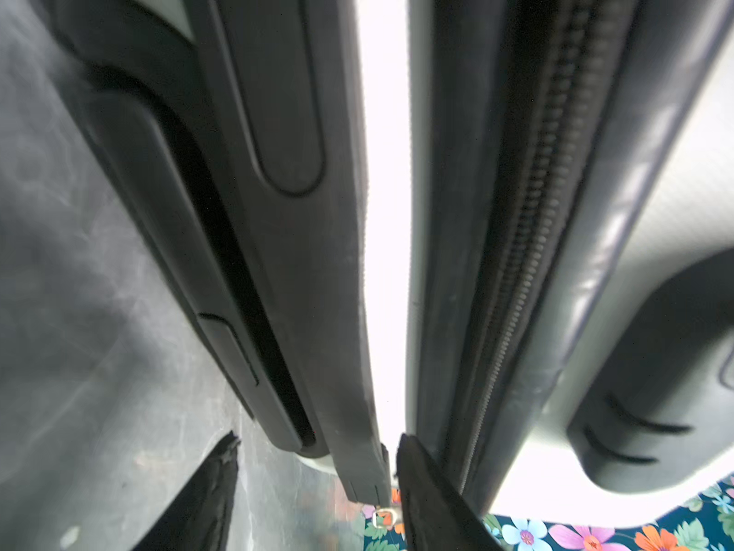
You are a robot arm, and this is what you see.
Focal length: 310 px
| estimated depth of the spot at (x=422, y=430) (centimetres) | 10.8 |
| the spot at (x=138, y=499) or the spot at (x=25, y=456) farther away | spot at (x=138, y=499) |
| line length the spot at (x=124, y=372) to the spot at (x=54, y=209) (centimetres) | 4.8 |
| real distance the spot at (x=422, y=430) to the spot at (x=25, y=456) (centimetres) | 10.9 |
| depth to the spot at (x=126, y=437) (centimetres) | 8.6 |
